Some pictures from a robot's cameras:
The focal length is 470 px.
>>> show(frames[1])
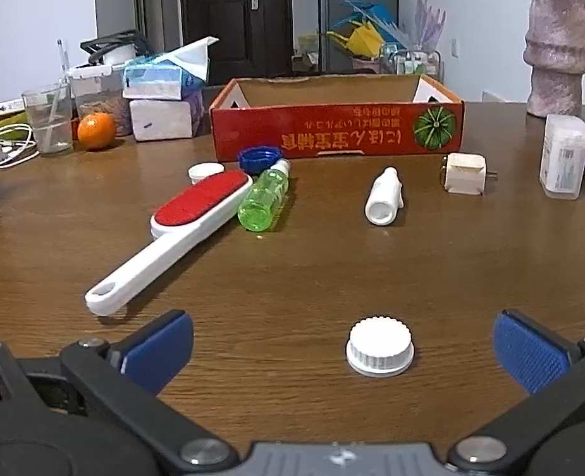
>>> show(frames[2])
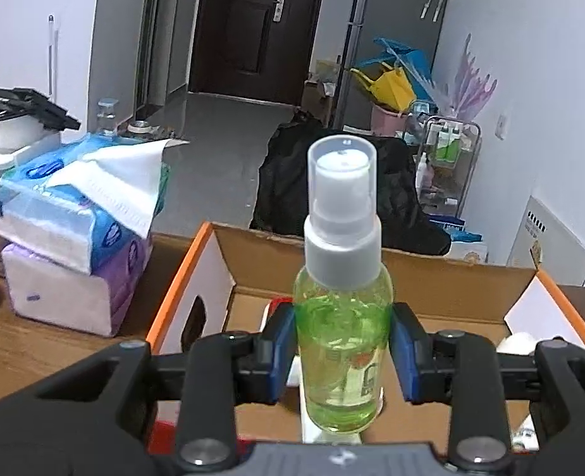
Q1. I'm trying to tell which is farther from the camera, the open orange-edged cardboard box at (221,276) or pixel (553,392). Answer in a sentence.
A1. That would be the open orange-edged cardboard box at (221,276).

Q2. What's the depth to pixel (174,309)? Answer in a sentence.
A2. The depth is 31.5 cm.

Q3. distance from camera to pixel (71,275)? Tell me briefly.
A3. Around 34.0 cm.

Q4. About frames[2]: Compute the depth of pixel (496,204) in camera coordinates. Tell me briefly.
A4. Estimated at 168.2 cm.

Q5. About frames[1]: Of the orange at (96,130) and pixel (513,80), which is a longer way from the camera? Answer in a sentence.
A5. The more distant is pixel (513,80).

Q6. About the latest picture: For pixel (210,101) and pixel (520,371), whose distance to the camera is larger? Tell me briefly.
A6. Pixel (210,101), I'd say.

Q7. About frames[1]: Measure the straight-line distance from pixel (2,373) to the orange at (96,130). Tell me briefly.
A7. Straight line: 68.7 cm.

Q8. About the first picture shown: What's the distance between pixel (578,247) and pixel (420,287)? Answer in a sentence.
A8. I'd say 16.7 cm.

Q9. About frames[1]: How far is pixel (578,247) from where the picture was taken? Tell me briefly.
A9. Around 37.6 cm.

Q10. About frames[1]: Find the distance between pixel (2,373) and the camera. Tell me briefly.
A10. Maybe 8.0 cm.

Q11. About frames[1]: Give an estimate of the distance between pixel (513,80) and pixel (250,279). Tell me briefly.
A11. Around 144.9 cm.

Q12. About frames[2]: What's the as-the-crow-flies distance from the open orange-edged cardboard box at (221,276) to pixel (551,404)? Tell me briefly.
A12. Roughly 36.2 cm in a straight line.

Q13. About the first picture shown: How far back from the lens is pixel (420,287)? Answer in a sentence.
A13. I'd estimate 35.0 cm.

